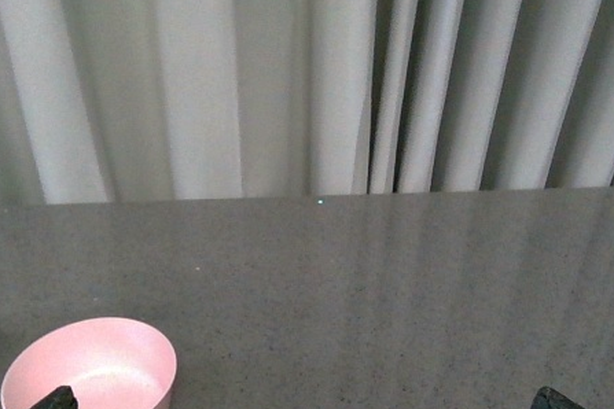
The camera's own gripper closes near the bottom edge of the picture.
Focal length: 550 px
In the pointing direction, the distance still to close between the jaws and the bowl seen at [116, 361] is 11 in.
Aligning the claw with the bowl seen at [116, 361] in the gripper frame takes 5 in left and 8 in down.
